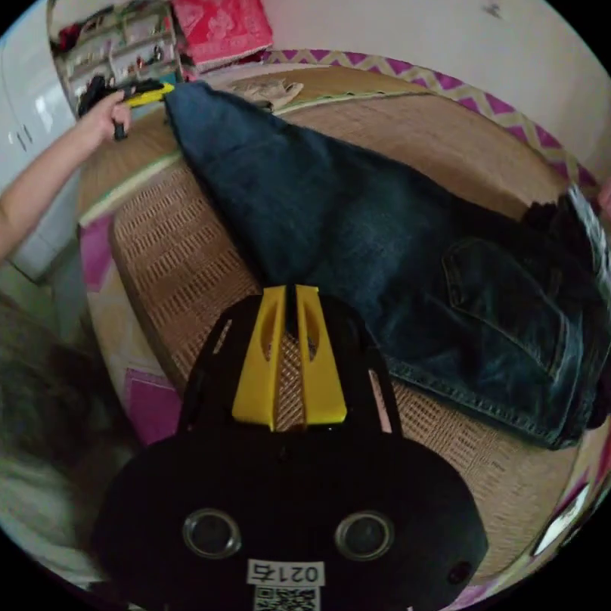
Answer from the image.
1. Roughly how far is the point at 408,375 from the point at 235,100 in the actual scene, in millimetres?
Looks like 686 mm.
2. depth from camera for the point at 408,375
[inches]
About 7.3 in.
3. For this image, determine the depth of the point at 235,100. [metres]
Looks like 0.379 m.
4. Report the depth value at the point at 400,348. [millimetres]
It's about 193 mm away.
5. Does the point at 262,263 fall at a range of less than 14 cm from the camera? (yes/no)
No
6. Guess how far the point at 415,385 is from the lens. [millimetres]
185 mm from the camera.
